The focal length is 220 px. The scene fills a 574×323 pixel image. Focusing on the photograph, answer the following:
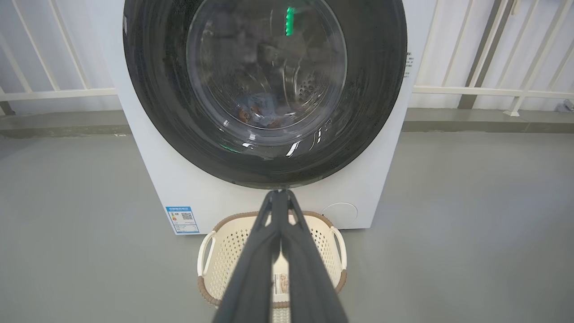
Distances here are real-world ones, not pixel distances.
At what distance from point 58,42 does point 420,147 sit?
1.824 m

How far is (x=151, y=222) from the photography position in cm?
66.0

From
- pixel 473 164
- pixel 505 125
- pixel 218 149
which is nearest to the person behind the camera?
pixel 218 149

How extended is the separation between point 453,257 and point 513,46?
135.0 centimetres

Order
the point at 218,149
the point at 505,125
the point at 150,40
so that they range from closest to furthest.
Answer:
the point at 150,40
the point at 218,149
the point at 505,125

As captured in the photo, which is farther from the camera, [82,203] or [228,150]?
[82,203]

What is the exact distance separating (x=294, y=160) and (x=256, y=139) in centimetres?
9.9

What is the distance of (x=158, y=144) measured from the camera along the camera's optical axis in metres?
0.456

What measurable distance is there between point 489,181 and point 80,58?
1911 millimetres

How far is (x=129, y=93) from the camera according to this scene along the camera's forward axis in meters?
0.406

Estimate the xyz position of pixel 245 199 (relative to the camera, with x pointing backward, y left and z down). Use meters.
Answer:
(-0.547, 0.101, 0.107)

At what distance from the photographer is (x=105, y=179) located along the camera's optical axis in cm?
82.3

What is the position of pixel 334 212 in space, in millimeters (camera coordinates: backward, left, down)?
(-586, -131, 150)

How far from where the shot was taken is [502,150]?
1049mm

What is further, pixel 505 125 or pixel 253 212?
pixel 505 125

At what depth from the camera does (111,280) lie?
0.512 metres

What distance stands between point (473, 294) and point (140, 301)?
2.476 feet

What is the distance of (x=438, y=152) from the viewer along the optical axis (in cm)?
102.6

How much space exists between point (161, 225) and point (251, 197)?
1.074ft

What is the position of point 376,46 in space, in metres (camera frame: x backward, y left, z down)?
(-0.345, -0.145, -0.176)

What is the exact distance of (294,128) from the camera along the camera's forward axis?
479mm

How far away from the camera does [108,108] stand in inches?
47.55

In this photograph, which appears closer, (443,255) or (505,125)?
(443,255)
